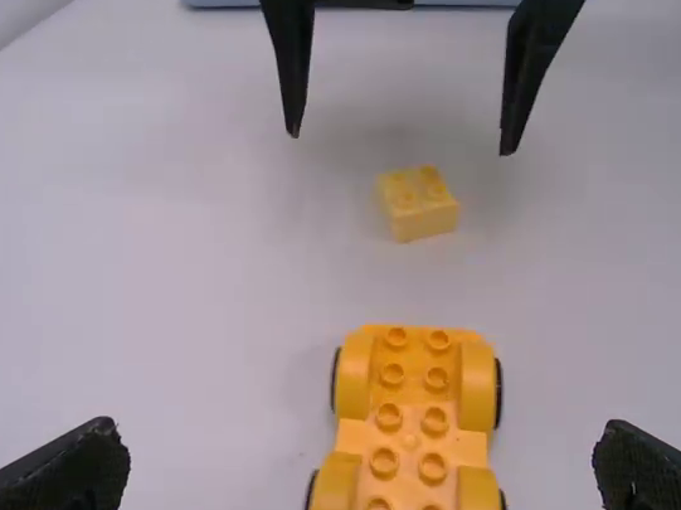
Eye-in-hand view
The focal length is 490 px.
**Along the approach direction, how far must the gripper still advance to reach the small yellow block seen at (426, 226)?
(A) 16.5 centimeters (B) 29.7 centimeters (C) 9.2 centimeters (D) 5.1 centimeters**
A

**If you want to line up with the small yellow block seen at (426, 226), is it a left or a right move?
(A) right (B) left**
A

